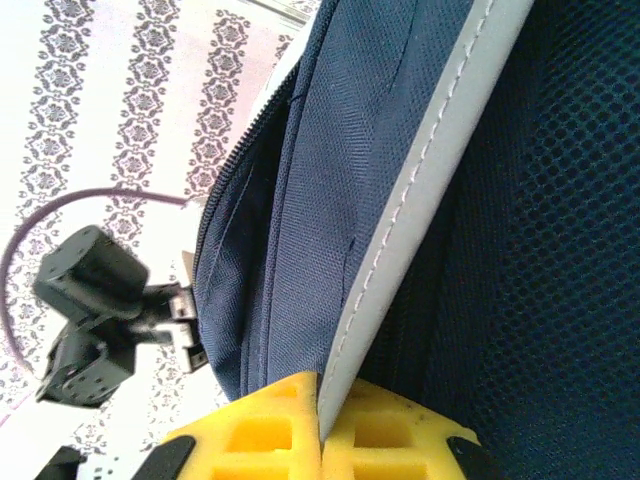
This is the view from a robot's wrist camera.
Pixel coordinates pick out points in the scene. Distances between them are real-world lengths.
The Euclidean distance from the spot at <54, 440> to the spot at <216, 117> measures 0.614m.
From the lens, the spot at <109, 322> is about 0.354m away.
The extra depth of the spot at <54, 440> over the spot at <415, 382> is 0.308m.
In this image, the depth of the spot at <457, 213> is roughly 0.081m.
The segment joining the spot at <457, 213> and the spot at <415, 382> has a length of 0.038m.
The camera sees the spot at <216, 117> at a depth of 0.799m.
